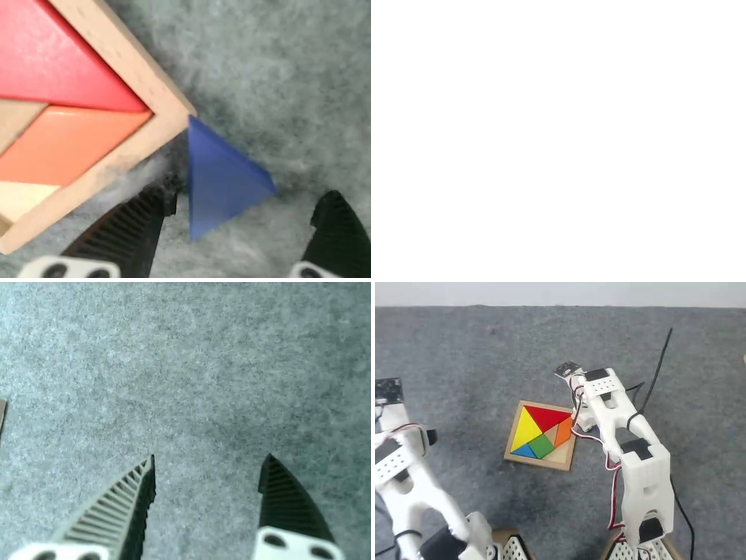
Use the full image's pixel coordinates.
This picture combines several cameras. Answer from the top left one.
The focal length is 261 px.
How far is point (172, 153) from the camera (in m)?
0.105
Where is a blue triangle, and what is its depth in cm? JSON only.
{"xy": [223, 174], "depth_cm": 9.3}
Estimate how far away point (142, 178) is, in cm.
11.2
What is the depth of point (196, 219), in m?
0.107
